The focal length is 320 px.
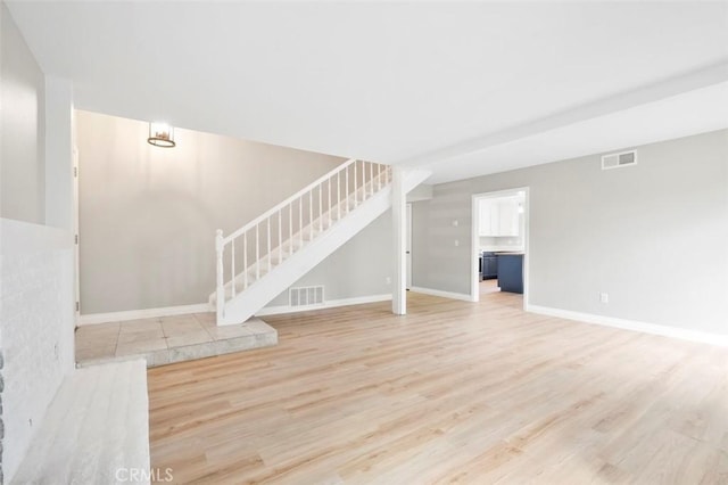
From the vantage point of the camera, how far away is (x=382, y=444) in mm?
1861

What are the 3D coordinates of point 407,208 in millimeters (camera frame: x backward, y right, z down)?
(-7637, 1054, -807)

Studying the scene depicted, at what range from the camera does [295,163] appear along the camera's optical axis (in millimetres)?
5594

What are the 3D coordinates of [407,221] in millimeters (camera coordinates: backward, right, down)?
(-7734, 1067, -513)

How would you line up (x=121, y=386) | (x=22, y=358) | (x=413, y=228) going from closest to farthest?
1. (x=22, y=358)
2. (x=121, y=386)
3. (x=413, y=228)

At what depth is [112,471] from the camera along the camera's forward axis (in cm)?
139

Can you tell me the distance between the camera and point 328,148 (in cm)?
420

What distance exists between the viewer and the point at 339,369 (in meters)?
2.98

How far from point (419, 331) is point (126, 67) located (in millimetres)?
3925

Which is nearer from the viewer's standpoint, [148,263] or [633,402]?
[633,402]

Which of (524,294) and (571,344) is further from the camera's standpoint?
(524,294)

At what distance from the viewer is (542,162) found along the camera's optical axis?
5055 millimetres

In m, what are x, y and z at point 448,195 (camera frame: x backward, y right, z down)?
(-6.69, 1.79, -1.00)

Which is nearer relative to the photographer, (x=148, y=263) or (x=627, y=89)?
(x=627, y=89)

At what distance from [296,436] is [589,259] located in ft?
15.4

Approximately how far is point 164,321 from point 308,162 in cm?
336

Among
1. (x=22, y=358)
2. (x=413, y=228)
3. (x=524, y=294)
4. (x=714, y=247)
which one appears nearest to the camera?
(x=22, y=358)

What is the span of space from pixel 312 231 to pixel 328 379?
259cm

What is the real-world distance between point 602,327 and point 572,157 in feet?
8.15

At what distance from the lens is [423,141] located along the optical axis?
3990mm

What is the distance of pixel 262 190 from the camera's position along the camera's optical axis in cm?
529

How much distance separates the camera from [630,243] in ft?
14.0

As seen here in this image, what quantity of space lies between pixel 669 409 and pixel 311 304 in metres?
4.60
